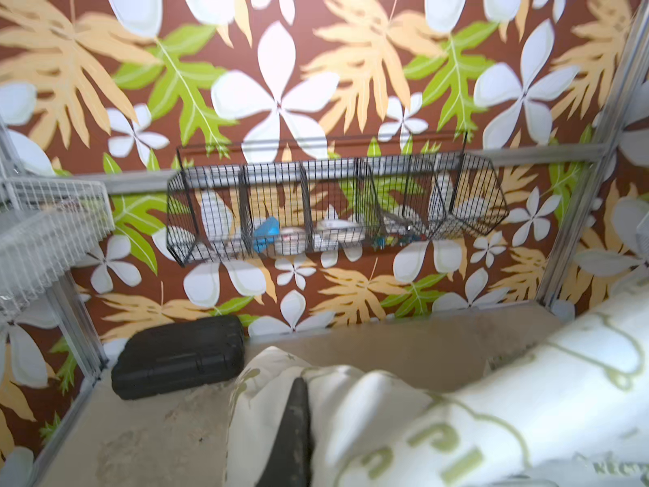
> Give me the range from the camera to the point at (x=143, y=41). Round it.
Approximately 0.41 m.
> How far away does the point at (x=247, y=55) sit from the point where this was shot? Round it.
Estimated at 0.45 m.
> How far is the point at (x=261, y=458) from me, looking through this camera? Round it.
The depth is 0.09 m.
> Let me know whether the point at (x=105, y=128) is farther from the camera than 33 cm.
Yes.
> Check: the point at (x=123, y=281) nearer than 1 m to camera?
Yes.
